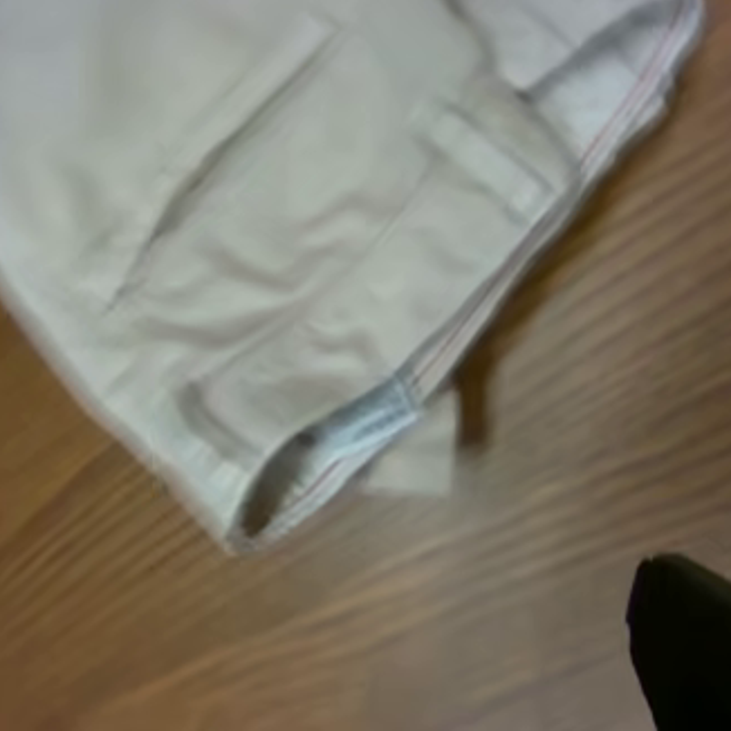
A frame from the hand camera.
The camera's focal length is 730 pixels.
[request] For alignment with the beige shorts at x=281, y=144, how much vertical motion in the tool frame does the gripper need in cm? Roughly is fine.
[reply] up: 2
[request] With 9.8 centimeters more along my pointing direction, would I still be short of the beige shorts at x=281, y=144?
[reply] yes
